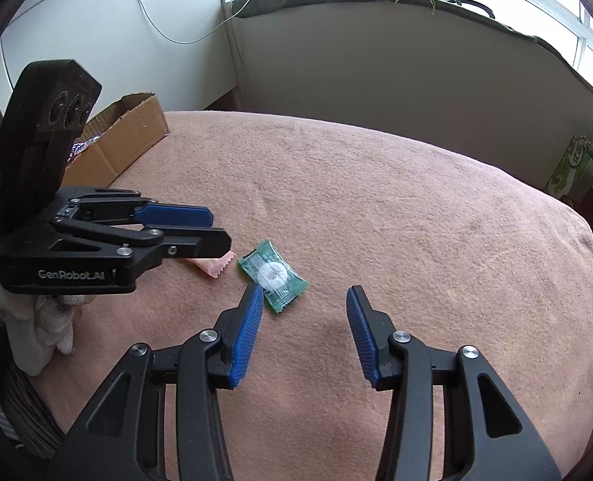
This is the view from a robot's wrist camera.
the spot at <430, 46> compared to the green candy packet at <274, 276>, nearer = the green candy packet at <274, 276>
the cardboard box at <122, 140> observed depth = 21.7cm
real distance the cardboard box at <122, 140> to the green candy packet at <274, 276> = 25.5cm
lens-to-spot at <451, 154> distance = 19.9cm
real distance the spot at <354, 405> to the spot at <342, 316> = 5.2cm
d(the spot at <476, 164>, the spot at <430, 46>) = 43.8cm
the spot at <342, 316> depth from viewpoint = 13.2cm
